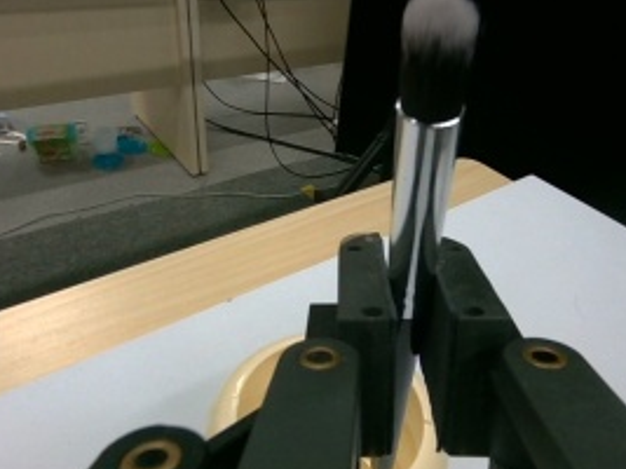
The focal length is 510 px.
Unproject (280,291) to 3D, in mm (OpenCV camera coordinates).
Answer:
(-25, 46, 408)

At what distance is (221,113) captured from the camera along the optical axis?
2.207m

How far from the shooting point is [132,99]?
209.4 cm

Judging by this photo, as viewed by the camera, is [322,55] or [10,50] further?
[322,55]

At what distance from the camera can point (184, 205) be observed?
5.431ft

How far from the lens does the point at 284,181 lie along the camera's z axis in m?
1.799

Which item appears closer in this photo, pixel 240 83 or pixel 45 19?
pixel 45 19

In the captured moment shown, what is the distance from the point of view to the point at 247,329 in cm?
37.4

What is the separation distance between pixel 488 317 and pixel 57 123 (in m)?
2.237

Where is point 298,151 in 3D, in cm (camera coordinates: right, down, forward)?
(-5.0, -32.0, 197.9)

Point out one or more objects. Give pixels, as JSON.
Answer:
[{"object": "cup", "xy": [249, 397]}, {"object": "brush", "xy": [427, 158]}]

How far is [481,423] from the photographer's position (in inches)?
3.07

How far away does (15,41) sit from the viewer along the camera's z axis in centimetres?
129.0

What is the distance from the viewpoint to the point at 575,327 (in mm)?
390

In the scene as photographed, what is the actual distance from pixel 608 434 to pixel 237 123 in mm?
2168

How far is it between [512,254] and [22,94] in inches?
53.00

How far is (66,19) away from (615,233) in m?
1.346

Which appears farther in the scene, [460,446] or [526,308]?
[526,308]
